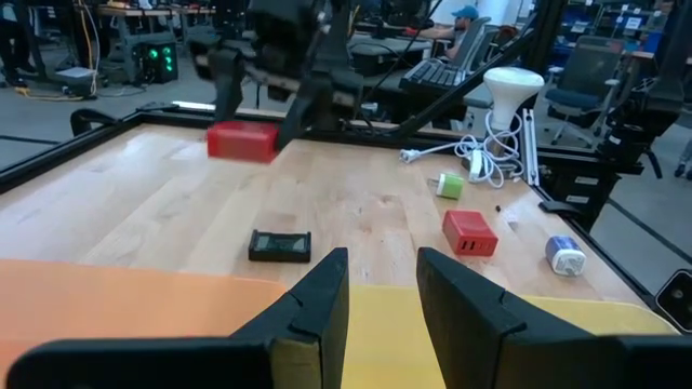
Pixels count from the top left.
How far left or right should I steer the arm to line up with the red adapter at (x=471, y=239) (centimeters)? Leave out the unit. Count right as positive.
13
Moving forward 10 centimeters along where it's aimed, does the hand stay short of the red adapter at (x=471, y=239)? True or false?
True.
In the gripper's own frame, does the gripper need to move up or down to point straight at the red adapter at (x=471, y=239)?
down
